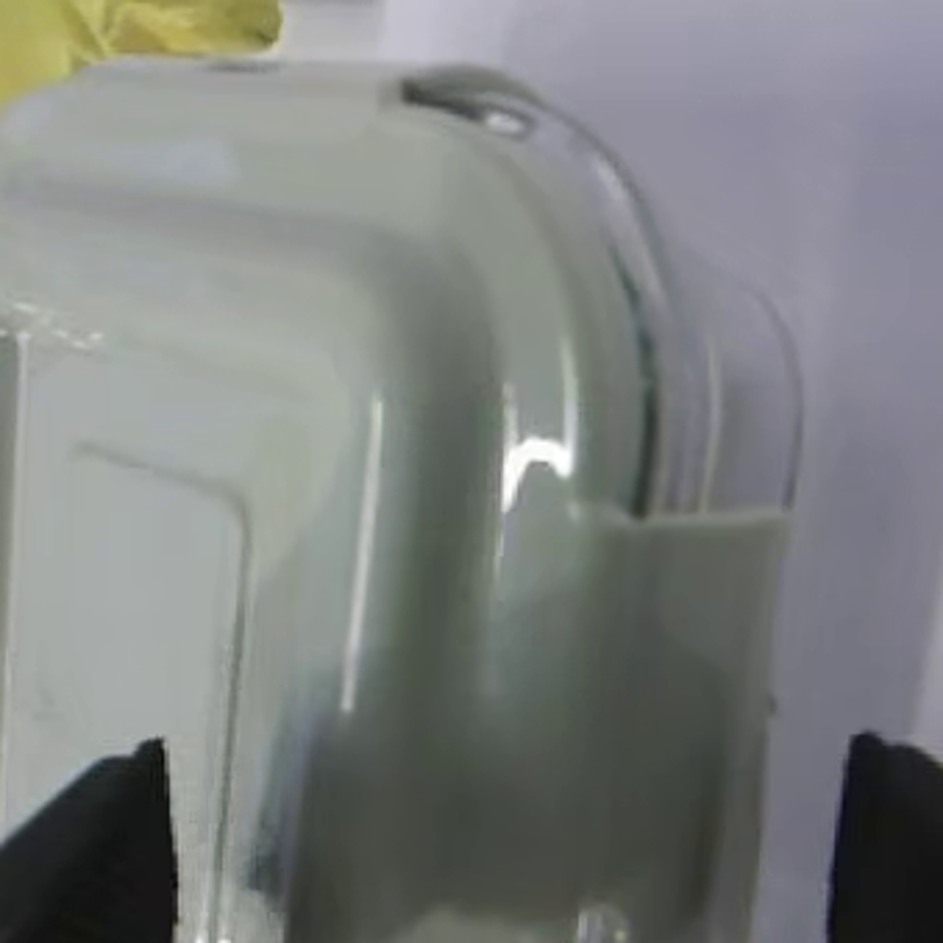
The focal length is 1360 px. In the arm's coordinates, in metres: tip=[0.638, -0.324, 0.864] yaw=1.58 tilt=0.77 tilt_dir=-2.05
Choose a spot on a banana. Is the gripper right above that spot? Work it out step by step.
Banana: at (23, 31)
Spot straight below the gripper: (496, 836)
Gap right in the image ≈ -0.106 m
Gap up in the image ≈ 0.092 m
Image right, in the arm's axes = (cos(yaw), sin(yaw)) = (cos(1.58), sin(1.58)) = (-0.009, 1.000)
Image up, in the arm's axes = (-sin(yaw), cos(yaw)) = (-1.000, -0.009)
Move = gap right * image right + gap up * image up = -0.106 * (-0.009, 1.000) + 0.092 * (-1.000, -0.009) = (-0.091, -0.107) m
Target = tip + move = (0.638, -0.324) + (-0.091, -0.107) = (0.547, -0.431) m
Distance to move = sqrt((-0.091)^2 + (-0.107)^2) = 0.140 m
Lined up (within 0.02 m)? 0.140 >= 0.02, so no
